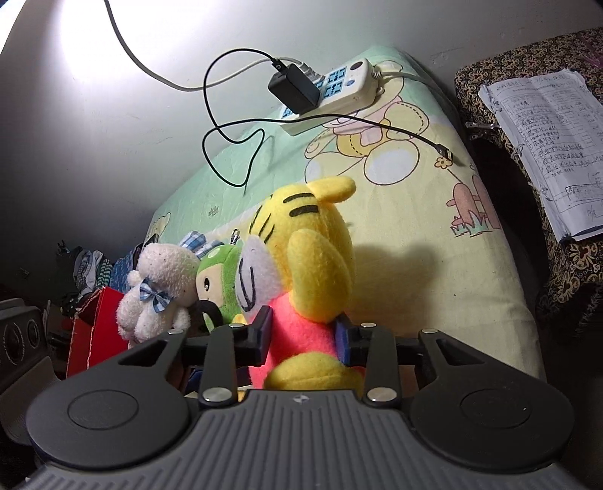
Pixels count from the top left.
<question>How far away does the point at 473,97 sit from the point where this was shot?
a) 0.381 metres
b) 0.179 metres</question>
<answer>a)</answer>
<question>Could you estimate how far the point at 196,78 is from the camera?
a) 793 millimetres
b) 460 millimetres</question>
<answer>b)</answer>
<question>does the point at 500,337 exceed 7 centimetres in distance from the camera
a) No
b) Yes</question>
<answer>b)</answer>
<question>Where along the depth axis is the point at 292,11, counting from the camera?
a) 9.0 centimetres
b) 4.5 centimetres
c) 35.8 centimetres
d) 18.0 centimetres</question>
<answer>c)</answer>
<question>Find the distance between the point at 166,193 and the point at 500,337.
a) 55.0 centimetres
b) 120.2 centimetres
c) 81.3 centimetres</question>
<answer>c)</answer>
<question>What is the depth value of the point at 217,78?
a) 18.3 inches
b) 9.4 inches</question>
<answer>a)</answer>
